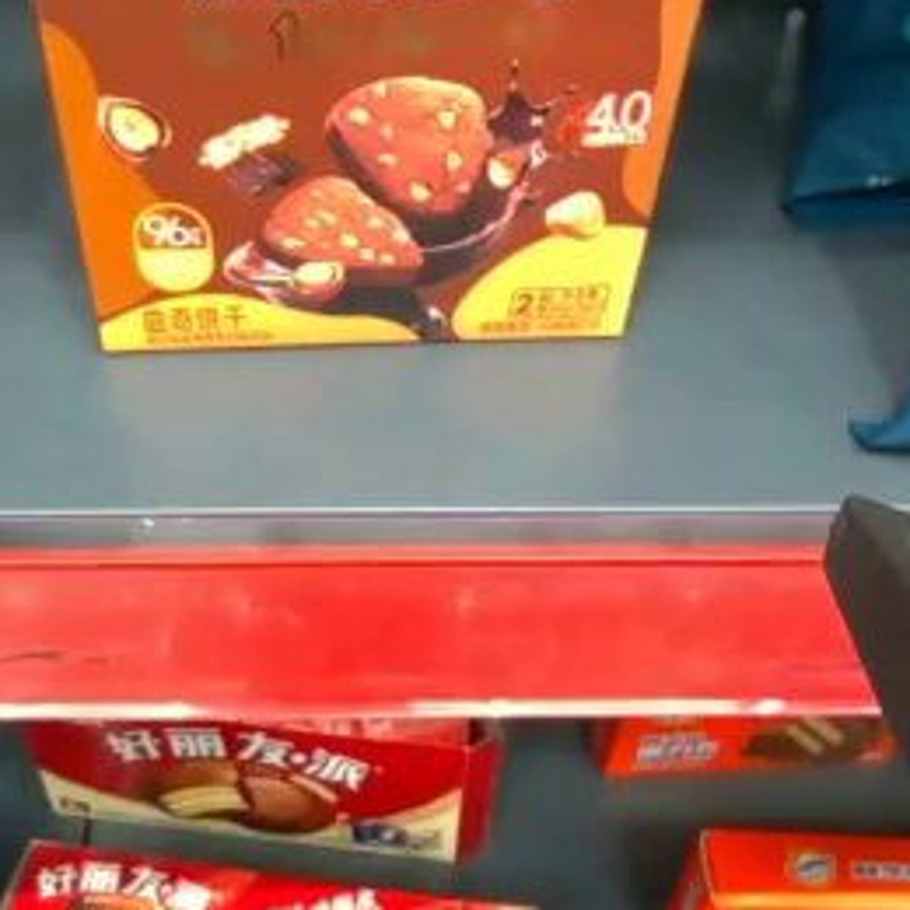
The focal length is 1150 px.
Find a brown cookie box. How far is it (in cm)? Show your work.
Location: (376, 124)
Edges: (64, 140), (670, 140)
Size in pixels = 670 - 64 = 606 px
Actual size ~ 13.3 cm
Distance from the camera = focal length * actual size / size in pixels = 1150 * 13.3 / 606 = 25.2 cm
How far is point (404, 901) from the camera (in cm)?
50.0
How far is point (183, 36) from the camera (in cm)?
23.3
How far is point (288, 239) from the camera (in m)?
0.27
